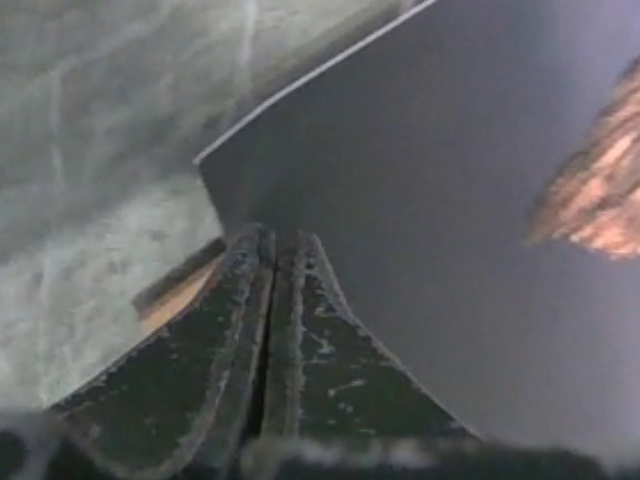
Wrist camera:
1. Between point (558, 350) and point (111, 345), what's the distance?
(A) 30 mm (B) 59 mm (C) 116 mm (D) 230 mm
C
2. Between point (402, 88) and point (271, 398), what's the distance?
(A) 368 mm (B) 105 mm (C) 197 mm (D) 56 mm
B
3. Between point (551, 10) and point (544, 143), what's the distance?
(A) 30 mm (B) 14 mm
A
4. From where this photo was taken, how far away is point (111, 345)?
(A) 177 mm (B) 122 mm
A
5. Are the camera and point (402, 88) separated by more than 410 mm?
(A) No (B) Yes
A
